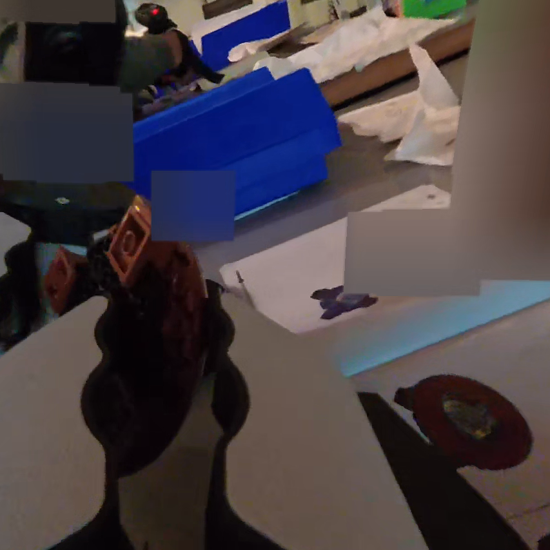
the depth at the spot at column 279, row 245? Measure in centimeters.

44.9

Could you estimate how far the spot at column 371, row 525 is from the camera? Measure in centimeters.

7.0

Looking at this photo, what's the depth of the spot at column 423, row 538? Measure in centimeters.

7.0

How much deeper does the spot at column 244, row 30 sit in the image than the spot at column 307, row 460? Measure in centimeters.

158.3

